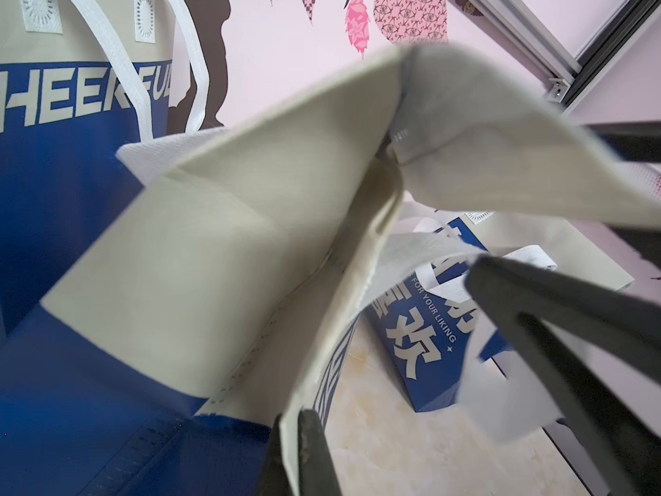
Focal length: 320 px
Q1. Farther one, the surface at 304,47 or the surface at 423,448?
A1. surface at 304,47

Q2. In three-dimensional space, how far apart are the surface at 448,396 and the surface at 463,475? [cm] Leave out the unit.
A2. 8.1

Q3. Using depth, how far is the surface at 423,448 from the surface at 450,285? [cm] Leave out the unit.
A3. 17.8

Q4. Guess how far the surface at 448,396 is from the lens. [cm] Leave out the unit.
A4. 40.2

